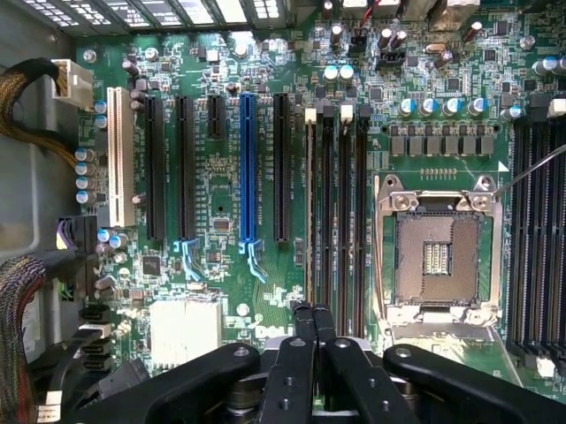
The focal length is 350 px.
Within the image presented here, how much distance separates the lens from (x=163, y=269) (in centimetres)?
22.9

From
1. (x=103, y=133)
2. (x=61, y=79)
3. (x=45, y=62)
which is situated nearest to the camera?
(x=45, y=62)

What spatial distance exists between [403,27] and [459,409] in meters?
0.205

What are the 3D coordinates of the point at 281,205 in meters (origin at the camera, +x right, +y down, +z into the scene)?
(-0.001, -0.007, 0.217)

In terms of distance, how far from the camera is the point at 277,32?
21.5 centimetres

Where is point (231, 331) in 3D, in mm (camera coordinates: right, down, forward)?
(-34, 76, 228)

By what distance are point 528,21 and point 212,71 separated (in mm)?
191

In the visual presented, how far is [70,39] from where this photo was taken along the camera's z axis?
22.4 centimetres

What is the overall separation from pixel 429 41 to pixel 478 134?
0.063 metres

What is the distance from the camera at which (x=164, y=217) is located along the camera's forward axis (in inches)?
8.88

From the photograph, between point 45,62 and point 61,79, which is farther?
point 61,79

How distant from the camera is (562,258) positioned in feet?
0.675

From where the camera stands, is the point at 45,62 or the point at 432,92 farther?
the point at 432,92

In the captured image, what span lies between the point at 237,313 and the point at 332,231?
0.268 feet

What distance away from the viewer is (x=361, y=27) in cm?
18.8

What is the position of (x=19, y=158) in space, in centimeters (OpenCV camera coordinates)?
(-14.7, -3.2, 19.2)

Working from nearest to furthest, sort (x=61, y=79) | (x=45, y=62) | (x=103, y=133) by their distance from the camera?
(x=45, y=62), (x=61, y=79), (x=103, y=133)

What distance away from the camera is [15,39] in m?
0.190

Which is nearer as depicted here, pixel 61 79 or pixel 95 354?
pixel 61 79

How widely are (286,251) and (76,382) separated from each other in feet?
0.501

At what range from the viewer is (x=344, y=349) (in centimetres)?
10.8

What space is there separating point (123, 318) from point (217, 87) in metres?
0.165

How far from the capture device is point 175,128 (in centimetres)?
22.1
